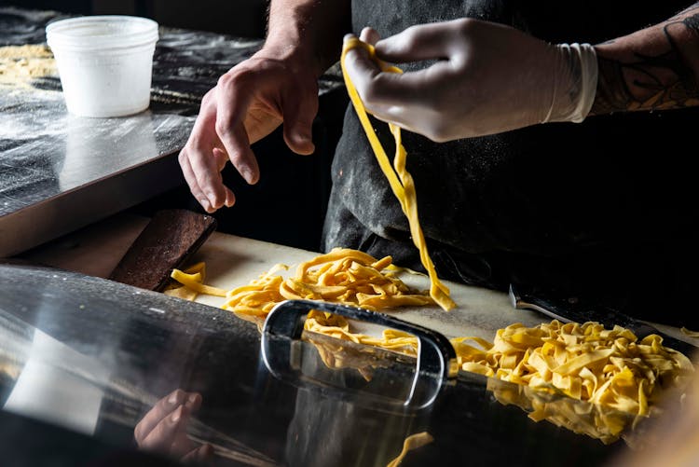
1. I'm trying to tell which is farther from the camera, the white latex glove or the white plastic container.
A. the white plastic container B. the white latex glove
A
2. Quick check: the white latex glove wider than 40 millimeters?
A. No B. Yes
B
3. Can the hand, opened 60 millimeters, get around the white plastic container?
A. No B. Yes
A
